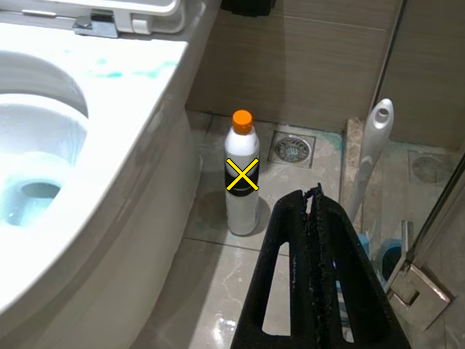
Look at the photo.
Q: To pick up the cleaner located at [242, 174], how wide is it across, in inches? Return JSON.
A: {"answer_in": 2.3}
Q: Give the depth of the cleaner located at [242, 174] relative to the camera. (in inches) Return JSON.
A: {"answer_in": 29.2}
